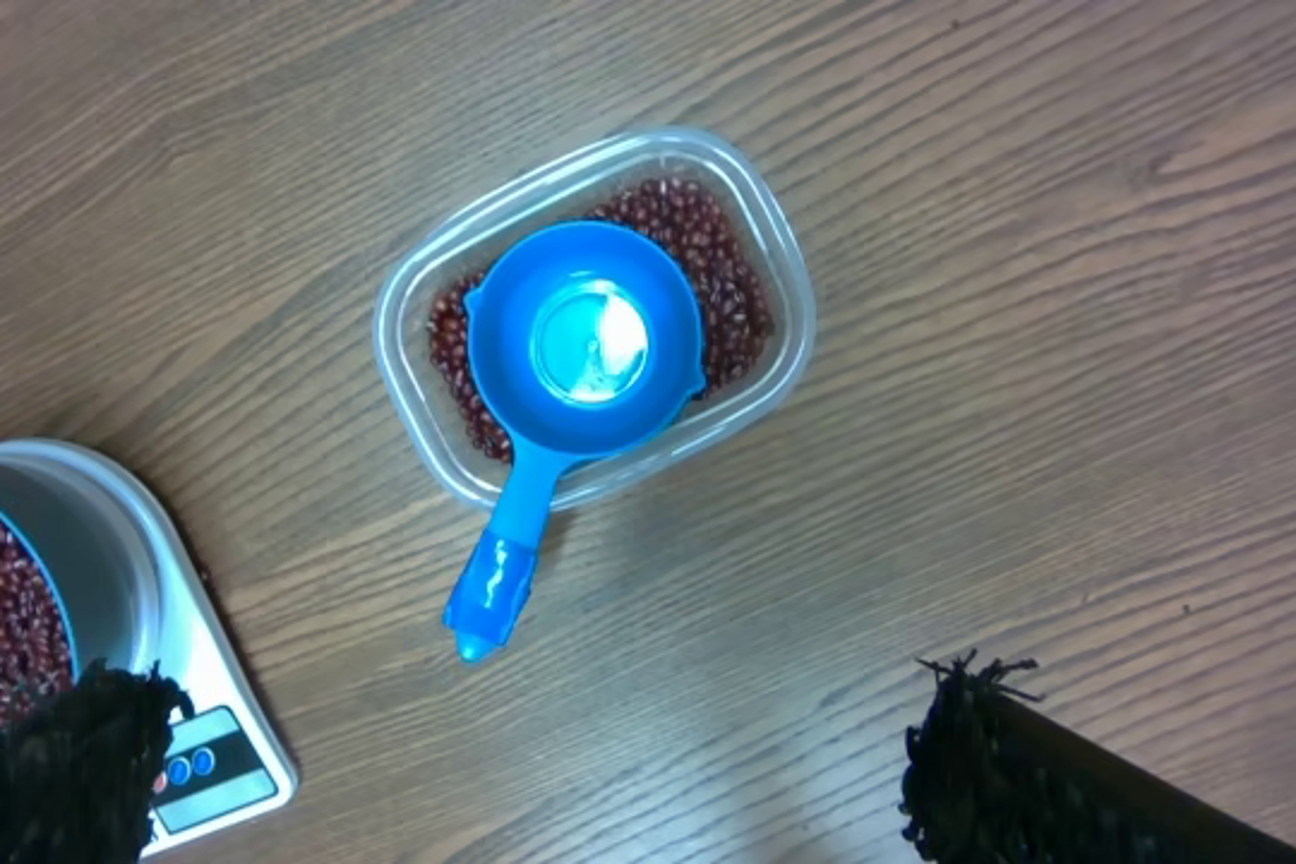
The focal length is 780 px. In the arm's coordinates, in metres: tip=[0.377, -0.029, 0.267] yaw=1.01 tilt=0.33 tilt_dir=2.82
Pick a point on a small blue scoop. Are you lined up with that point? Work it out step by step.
Small blue scoop: pixel (582, 308)
Spot straight below the gripper: (594, 464)
Offset right in the image: about -0.007 m
Offset up in the image: about 0.058 m
Image right, in the arm's axes = (cos(yaw), sin(yaw)) = (cos(1.01), sin(1.01)) = (0.532, 0.847)
Image up, in the arm's axes = (-sin(yaw), cos(yaw)) = (-0.847, 0.532)
Move = offset right * image right + offset up * image up = -0.007 * (0.532, 0.847) + 0.058 * (-0.847, 0.532) = (-0.053, 0.025) m
Goal = tip + move = (0.377, -0.029) + (-0.053, 0.025) = (0.324, -0.004) m
Distance to move = sqrt((-0.053)^2 + 0.025^2) = 0.059 m
Lined up (within 0.02 m)? 0.059 >= 0.02, so no
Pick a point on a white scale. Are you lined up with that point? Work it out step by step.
White scale: pixel (229, 781)
Spot straight below the gripper: (594, 464)
Offset right in the image: about -0.183 m
Offset up in the image: about -0.175 m
Image right, in the arm's axes = (cos(yaw), sin(yaw)) = (cos(1.01), sin(1.01)) = (0.532, 0.847)
Image up, in the arm's axes = (-sin(yaw), cos(yaw)) = (-0.847, 0.532)
Move = offset right * image right + offset up * image up = -0.183 * (0.532, 0.847) + (-0.175) * (-0.847, 0.532) = (0.051, -0.248) m
Goal = tip + move = (0.377, -0.029) + (0.051, -0.248) = (0.428, -0.277) m
Distance to move = sqrt(0.051^2 + (-0.248)^2) = 0.253 m
Lined up (within 0.02 m)? 0.253 >= 0.02, so no
